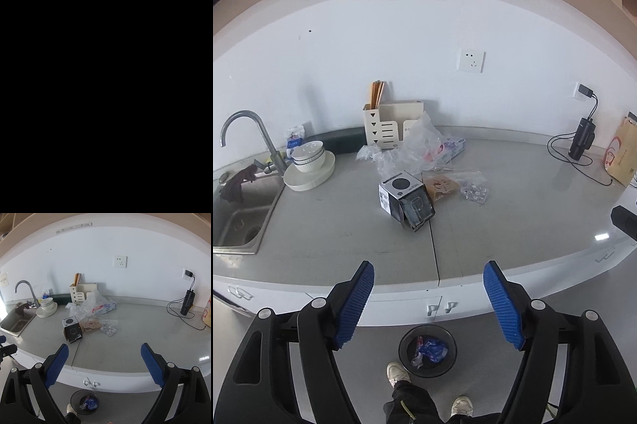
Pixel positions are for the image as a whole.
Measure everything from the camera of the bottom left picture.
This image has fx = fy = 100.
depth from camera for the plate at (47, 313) I'd say 684mm.
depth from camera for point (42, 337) I'd say 524mm.
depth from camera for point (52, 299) I'd say 725mm.
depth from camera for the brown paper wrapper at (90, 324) I'd say 581mm.
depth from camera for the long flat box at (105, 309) I'd say 694mm.
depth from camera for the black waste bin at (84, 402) I'd say 770mm.
